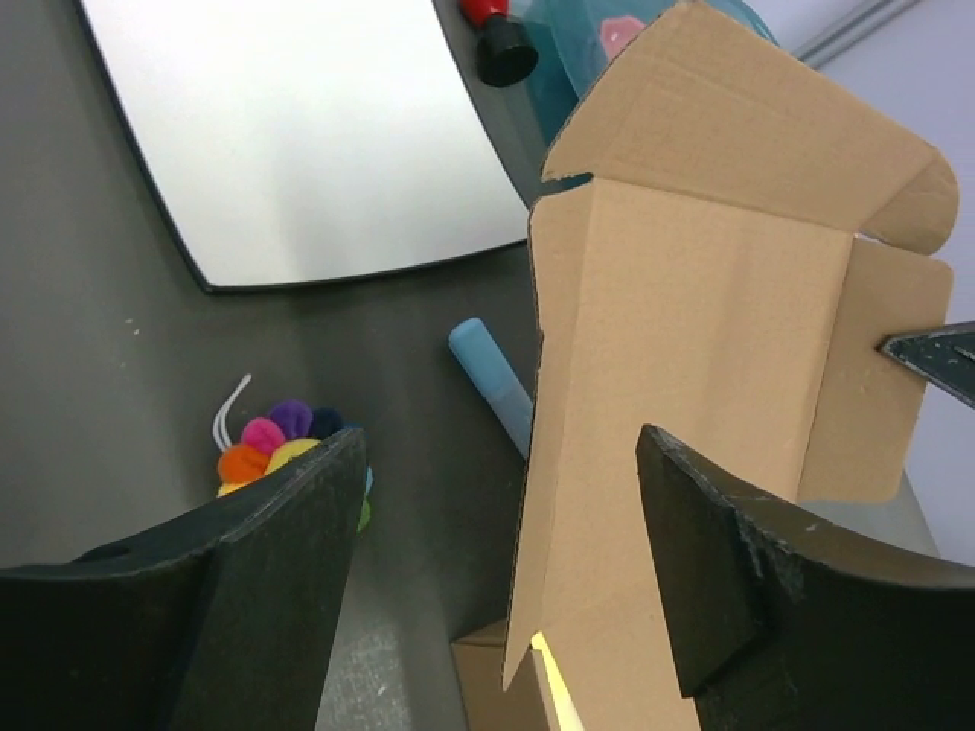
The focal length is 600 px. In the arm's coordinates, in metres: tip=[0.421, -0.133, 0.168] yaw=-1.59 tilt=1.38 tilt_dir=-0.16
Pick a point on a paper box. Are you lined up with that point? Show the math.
Paper box: pixel (719, 305)
Spot straight below the gripper: (298, 532)
Gap right in the picture: about 0.140 m
Gap up in the picture: about 0.102 m
Picture right, in the arm's axes = (cos(yaw), sin(yaw)) = (cos(-1.59), sin(-1.59)) = (-0.019, -1.000)
Picture up, in the arm's axes = (-sin(yaw), cos(yaw)) = (1.000, -0.019)
Move = gap right * picture right + gap up * picture up = 0.140 * (-0.019, -1.000) + 0.102 * (1.000, -0.019) = (0.099, -0.142) m
New position = tip + move = (0.421, -0.133) + (0.099, -0.142) = (0.520, -0.275) m
Distance to move = sqrt(0.099^2 + (-0.142)^2) = 0.173 m
Lined up (within 0.02 m)? 0.173 >= 0.02, so no
